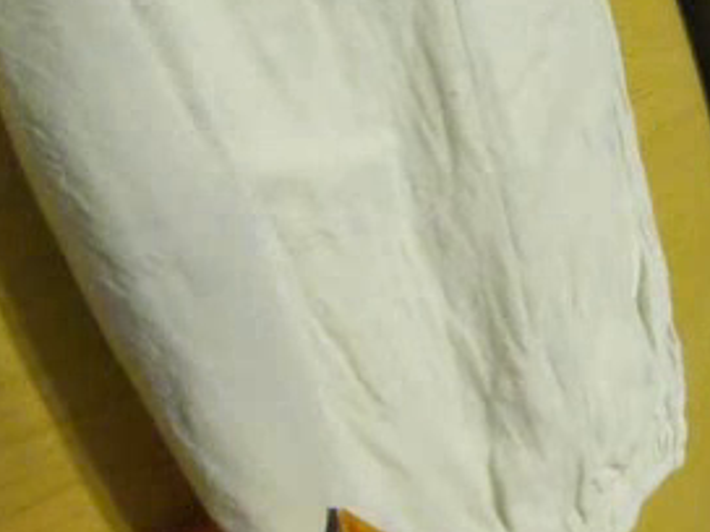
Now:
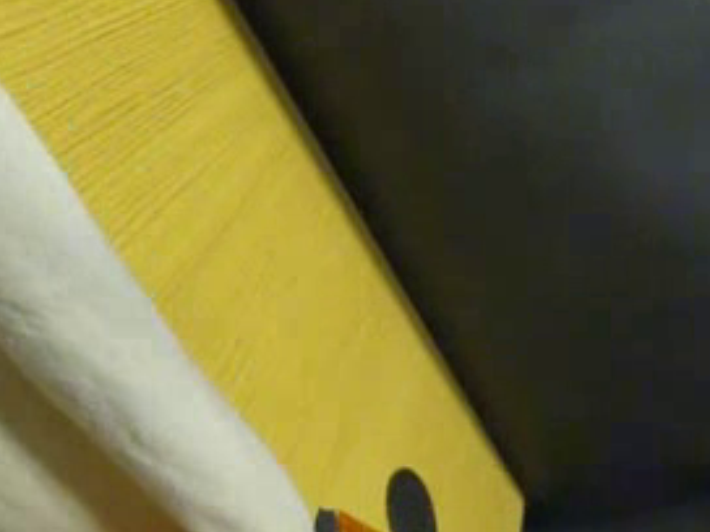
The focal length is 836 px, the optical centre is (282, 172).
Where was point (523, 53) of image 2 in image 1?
out of view
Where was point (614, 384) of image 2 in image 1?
out of view
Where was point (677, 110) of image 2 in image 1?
out of view
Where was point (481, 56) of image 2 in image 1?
out of view
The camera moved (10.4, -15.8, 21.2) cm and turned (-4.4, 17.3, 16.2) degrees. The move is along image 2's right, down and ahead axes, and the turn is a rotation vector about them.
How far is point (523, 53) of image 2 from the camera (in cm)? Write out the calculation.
Match in image 1: out of view, so can't triangulate
Estimated depth ≈ 43.4 cm
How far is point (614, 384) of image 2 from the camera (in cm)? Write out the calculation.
Match in image 1: out of view, so can't triangulate
Estimated depth ≈ 50.1 cm
